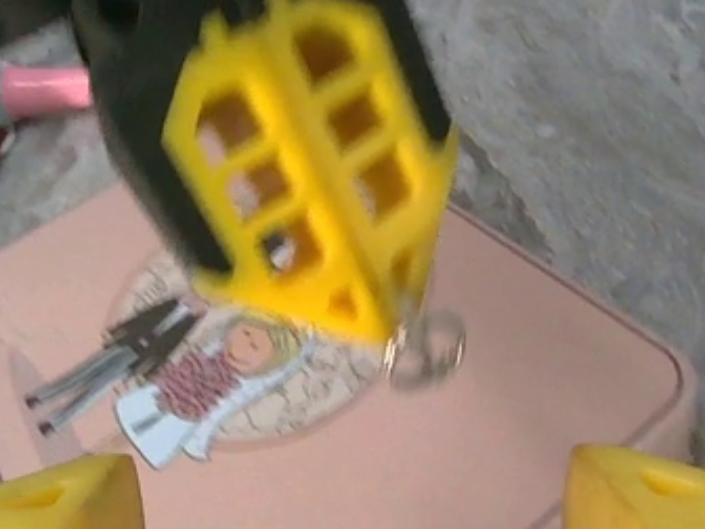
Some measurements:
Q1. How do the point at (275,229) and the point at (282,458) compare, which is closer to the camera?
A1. The point at (275,229)

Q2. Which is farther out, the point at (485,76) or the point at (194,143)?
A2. The point at (485,76)

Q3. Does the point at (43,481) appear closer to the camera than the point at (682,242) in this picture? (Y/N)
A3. Y

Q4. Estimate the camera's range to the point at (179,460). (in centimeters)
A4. 25.0cm

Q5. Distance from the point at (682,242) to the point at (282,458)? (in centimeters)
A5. 22.4cm

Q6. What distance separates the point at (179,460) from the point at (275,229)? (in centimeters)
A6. 13.5cm

